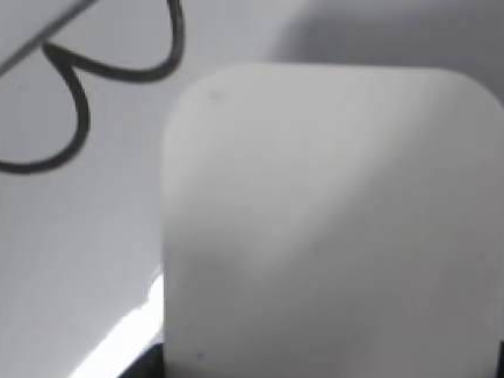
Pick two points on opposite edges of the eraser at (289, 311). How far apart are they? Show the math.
Physical size ≈ 6.1 cm
Edge pixels: (164, 311), (503, 311)
Size in the image = 503 − 164 = 339 px
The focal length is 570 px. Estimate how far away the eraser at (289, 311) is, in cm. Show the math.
Depth = focal length × physical size ÷ size in the image = 570 × 6.1 ÷ 339 = 10.3 cm
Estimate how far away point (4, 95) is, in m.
0.142
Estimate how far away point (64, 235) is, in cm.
15.4
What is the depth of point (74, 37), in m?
0.138
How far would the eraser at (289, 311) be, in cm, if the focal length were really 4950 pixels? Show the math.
Depth = focal length × physical size ÷ size in the image = 4950 × 6.1 ÷ 339 = 89.1 cm
